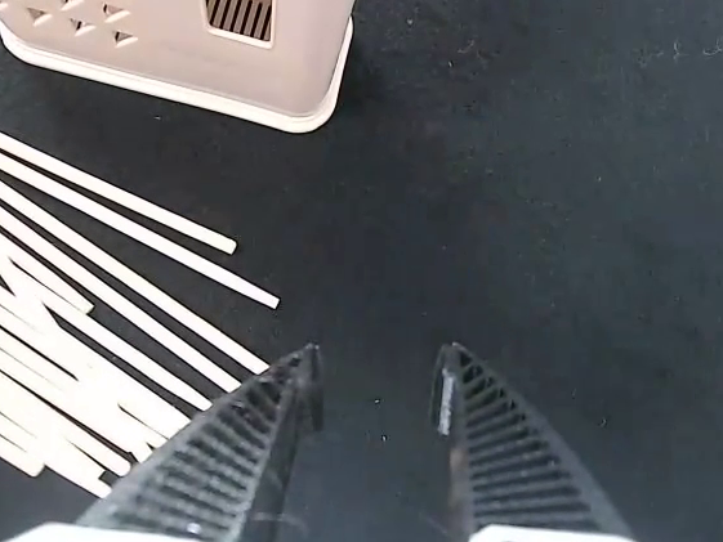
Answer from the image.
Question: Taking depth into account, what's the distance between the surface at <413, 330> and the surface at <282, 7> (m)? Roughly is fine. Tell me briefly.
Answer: They're about 0.13 m apart.

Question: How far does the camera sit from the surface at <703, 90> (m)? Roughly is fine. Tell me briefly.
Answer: It's about 0.28 m away.

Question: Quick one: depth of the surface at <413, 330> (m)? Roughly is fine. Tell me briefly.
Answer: Close to 0.25 m.

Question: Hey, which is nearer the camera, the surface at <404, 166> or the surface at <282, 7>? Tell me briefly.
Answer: It looks like the surface at <282, 7> is nearer.

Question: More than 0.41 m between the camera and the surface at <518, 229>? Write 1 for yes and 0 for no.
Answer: 0

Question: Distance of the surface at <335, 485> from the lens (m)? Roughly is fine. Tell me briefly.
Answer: 0.23 m.

